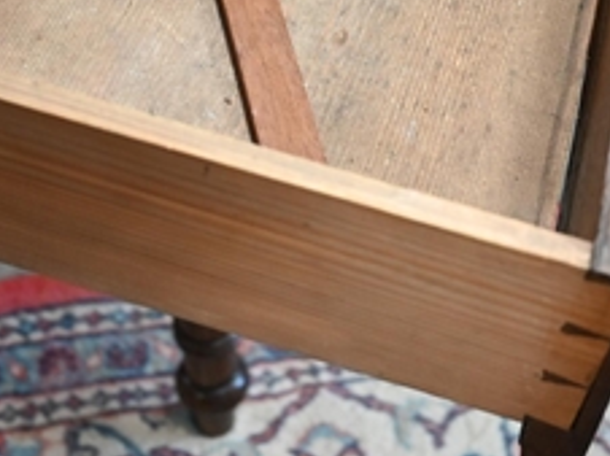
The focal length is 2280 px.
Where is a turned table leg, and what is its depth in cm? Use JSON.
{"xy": [209, 376], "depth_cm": 126.9}
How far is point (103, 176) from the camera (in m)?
0.829
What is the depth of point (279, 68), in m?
0.911
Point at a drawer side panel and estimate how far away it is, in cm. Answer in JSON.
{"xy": [225, 228], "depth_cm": 82.7}
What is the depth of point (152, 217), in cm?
83.6
